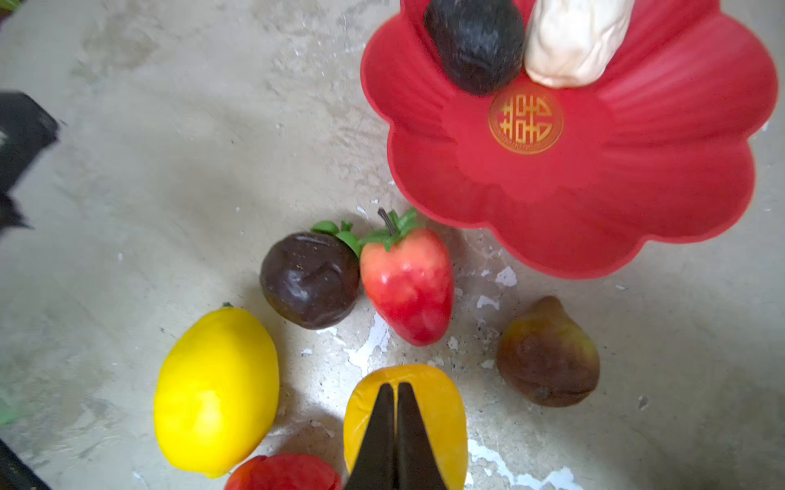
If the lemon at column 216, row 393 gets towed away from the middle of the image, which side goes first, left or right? Left.
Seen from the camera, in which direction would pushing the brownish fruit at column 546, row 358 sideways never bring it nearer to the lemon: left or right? Right.
